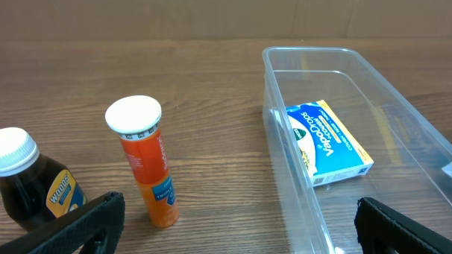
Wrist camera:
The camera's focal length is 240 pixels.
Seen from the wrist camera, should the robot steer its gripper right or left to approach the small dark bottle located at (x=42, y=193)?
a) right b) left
b

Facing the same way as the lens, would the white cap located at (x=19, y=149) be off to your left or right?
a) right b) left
b

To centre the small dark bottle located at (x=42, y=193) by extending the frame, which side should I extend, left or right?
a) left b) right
a

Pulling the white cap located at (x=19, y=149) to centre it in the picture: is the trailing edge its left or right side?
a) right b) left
b

